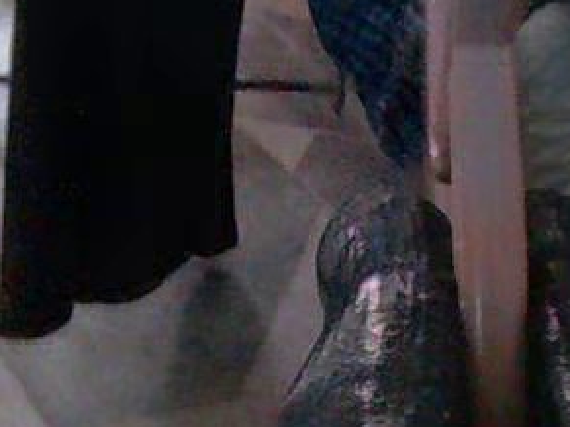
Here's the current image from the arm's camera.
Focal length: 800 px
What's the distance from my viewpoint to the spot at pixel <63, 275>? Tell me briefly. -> Roughly 66.2 cm from the viewpoint.
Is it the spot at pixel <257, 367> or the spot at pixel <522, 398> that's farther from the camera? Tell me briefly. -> It's the spot at pixel <257, 367>.
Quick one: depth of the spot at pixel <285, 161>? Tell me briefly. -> Close to 112.5 cm.
